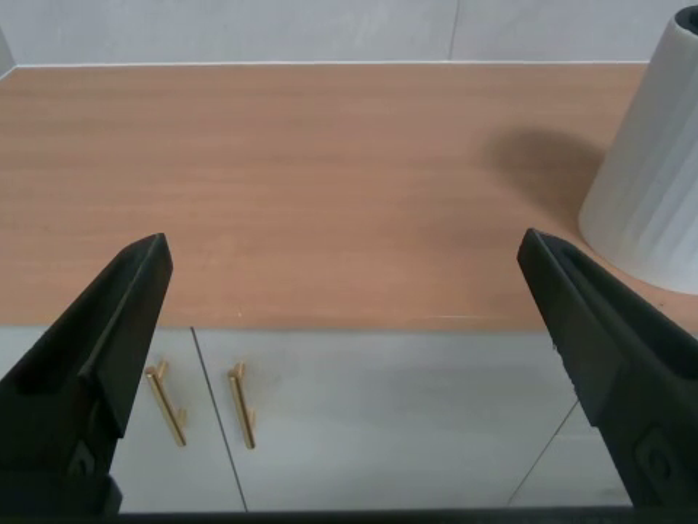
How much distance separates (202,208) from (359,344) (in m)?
0.235

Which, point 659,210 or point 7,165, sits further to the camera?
point 7,165

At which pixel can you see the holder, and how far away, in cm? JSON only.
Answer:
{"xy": [691, 146], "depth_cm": 38.2}

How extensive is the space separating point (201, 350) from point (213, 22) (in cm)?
63.0

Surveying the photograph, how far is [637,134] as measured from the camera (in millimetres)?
424

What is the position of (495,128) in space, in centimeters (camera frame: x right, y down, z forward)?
(20.5, -18.8, 68.3)

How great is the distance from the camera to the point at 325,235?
1.590ft

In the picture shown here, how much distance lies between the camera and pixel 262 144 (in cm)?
62.1

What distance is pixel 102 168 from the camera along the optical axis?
567 millimetres

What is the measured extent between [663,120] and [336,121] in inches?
15.91

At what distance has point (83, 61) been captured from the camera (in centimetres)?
82.3

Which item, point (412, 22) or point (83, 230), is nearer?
point (83, 230)

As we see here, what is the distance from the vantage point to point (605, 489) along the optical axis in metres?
0.789

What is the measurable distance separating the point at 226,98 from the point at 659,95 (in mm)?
574

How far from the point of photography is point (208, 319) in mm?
395

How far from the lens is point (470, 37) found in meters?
0.847

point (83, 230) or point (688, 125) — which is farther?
point (83, 230)

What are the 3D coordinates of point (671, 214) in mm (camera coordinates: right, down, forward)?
(270, -40, 413)
